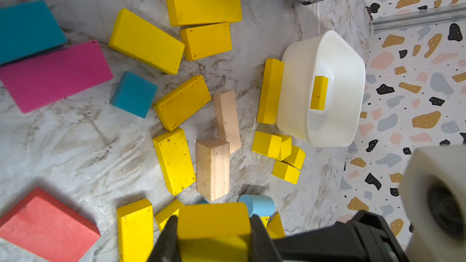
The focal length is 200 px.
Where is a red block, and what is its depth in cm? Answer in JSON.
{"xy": [40, 225], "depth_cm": 14.1}
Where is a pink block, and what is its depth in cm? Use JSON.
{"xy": [42, 79], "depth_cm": 13.3}
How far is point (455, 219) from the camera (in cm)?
6.9
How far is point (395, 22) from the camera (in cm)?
63.7
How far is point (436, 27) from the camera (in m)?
0.59
